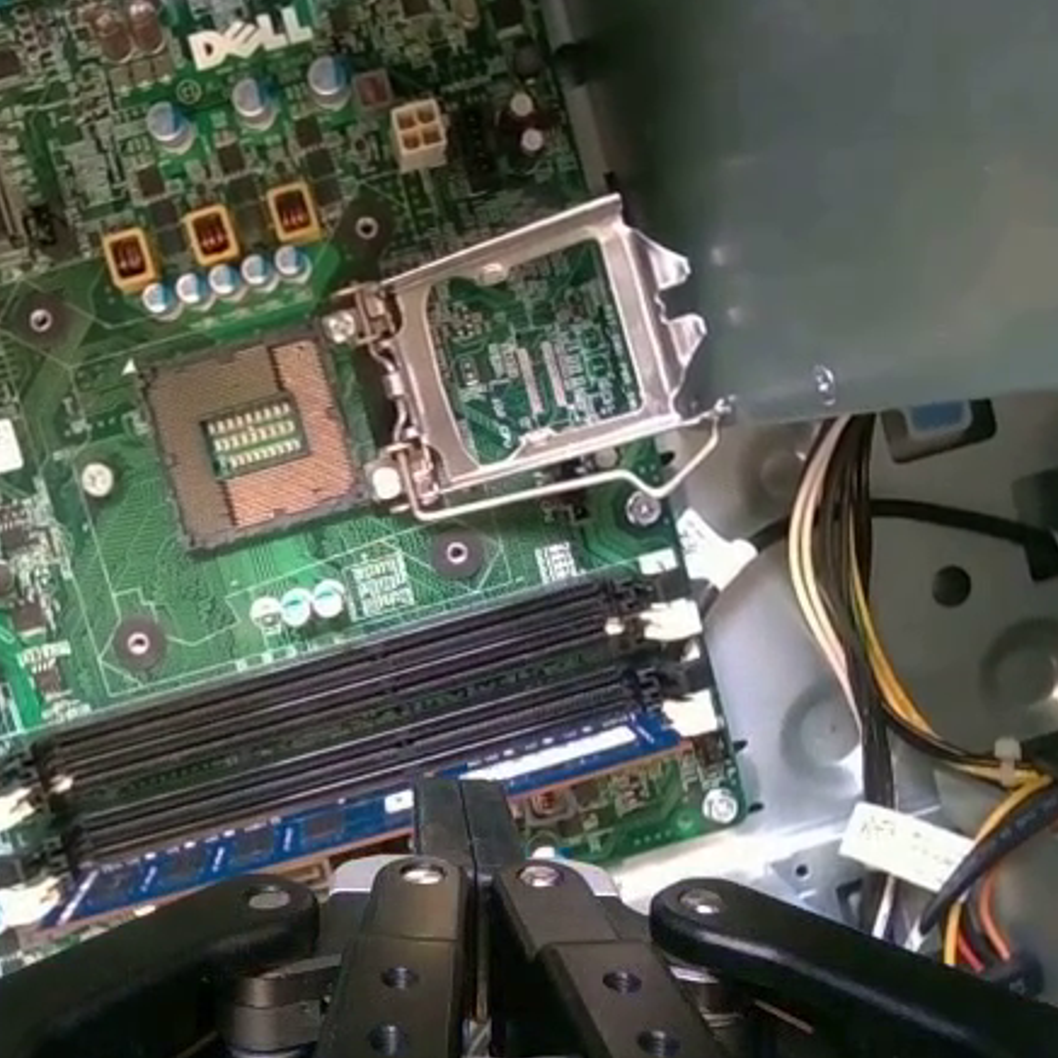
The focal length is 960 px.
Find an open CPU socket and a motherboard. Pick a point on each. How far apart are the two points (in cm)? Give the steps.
Open CPU socket: at (248, 432), depth ~ 21.3 cm
Motherboard: at (102, 541), depth ~ 21.5 cm
Gap in the image plane ~ 4.1 cm
Depth gap = 21.5 - 21.3 = 0.2 cm
Distance = sqrt(gap in the image plane**2 + depth gap**2) = sqrt(4.1**2 + 0.2**2) = 4.1 cm
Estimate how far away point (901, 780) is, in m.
0.227
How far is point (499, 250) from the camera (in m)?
0.195
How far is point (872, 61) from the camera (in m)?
0.115
